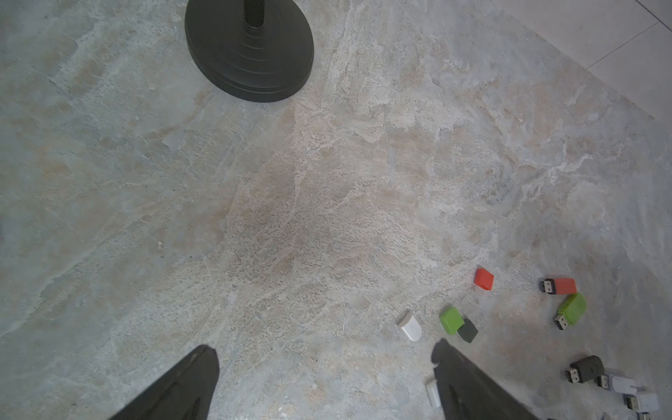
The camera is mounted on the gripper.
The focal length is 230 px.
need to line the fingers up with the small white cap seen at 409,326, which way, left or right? Right.
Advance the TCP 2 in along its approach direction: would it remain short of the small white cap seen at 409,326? Yes.
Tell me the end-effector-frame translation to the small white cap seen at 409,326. Right: 2.9 in, then down: 3.3 in, then forward: 3.2 in.
